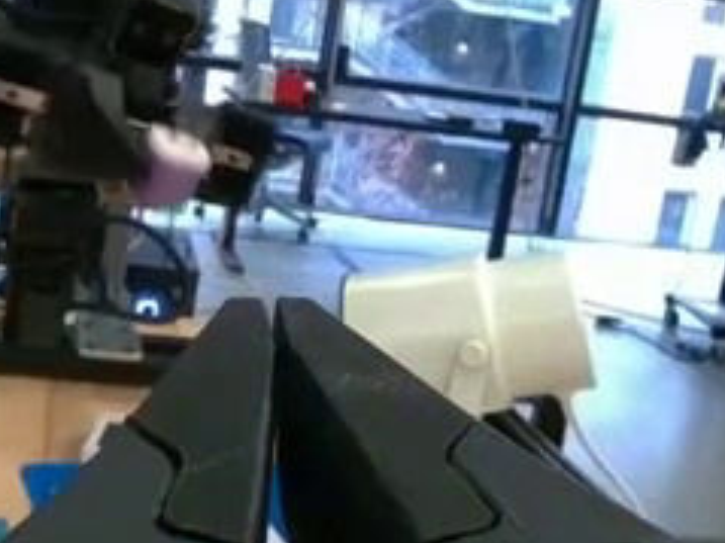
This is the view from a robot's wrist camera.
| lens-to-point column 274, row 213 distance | 4.48 m |
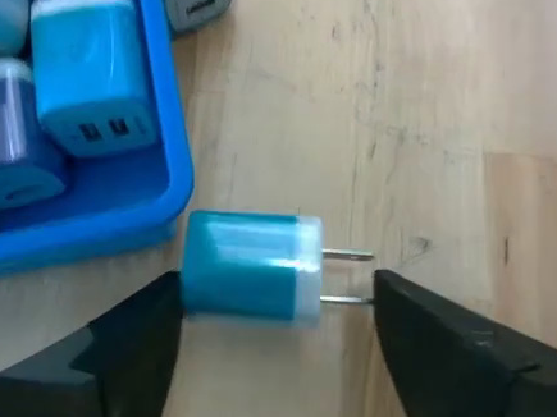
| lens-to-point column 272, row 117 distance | 0.15 m |
